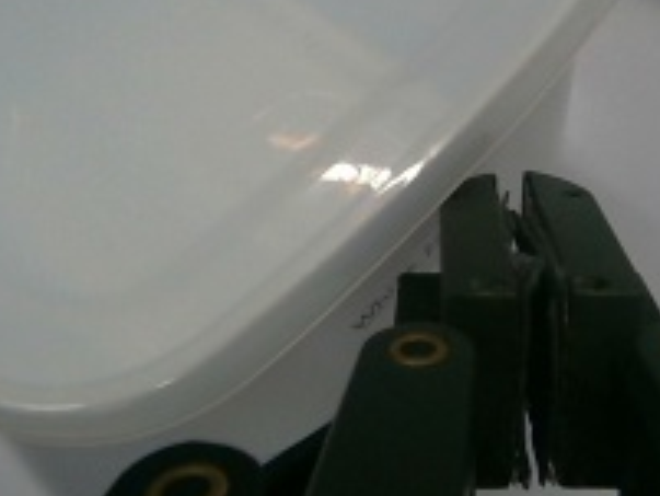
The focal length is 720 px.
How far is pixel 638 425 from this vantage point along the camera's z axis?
0.216ft

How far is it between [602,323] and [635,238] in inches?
3.05

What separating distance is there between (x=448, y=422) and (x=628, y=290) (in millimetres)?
27

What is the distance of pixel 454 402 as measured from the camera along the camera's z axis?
6.5cm

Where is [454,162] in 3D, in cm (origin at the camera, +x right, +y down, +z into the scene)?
(2.5, -1.7, 14.0)

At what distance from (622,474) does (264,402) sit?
88 millimetres

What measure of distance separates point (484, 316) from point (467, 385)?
0.014 meters

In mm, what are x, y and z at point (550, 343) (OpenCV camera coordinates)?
(25, 11, 80)

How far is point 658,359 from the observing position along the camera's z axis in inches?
2.62

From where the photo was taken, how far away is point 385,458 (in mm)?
59

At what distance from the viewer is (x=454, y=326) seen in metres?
0.079

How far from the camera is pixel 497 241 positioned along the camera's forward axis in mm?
90

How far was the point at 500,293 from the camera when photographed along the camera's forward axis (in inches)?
3.10

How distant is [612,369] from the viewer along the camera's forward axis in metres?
0.074

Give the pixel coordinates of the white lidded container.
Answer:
(165,96)
